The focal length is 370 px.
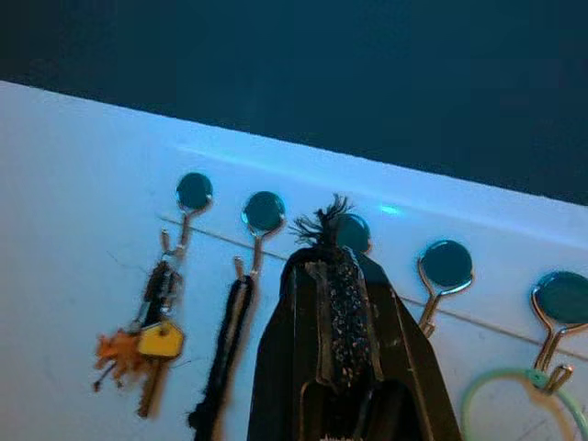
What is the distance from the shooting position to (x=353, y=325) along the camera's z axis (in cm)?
7.5

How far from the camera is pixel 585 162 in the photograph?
13.1 centimetres

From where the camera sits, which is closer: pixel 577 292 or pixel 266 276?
pixel 577 292

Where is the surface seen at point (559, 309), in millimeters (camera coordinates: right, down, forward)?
(86, 30, 120)

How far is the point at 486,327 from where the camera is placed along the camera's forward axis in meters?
0.129

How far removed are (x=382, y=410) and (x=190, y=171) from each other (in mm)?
155

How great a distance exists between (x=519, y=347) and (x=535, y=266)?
0.028 m

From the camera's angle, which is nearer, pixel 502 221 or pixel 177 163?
pixel 502 221

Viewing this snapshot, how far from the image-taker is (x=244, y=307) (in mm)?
160

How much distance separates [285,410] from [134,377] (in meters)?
0.144

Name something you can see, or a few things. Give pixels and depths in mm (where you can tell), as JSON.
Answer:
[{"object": "pale green ring", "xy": [510, 405]}, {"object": "yellow tag", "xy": [158, 340], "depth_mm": 170}]

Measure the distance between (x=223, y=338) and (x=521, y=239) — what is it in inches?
4.79

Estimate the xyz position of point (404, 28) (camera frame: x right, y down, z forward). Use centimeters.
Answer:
(4.9, -8.2, 16.2)

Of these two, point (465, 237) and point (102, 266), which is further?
point (102, 266)

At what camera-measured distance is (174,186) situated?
195 millimetres

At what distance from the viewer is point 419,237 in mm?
138

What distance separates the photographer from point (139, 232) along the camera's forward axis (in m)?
0.199

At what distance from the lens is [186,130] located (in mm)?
202
